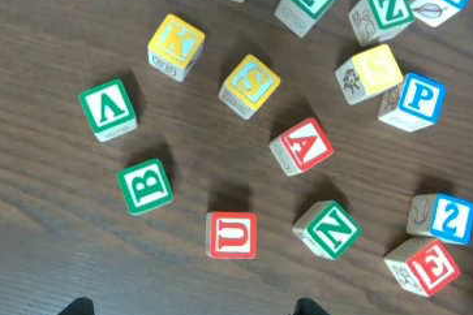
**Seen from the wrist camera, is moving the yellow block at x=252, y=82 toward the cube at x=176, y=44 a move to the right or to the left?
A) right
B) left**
B) left

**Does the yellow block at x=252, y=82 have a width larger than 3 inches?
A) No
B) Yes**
A) No

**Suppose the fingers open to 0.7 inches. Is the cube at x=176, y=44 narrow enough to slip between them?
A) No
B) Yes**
A) No

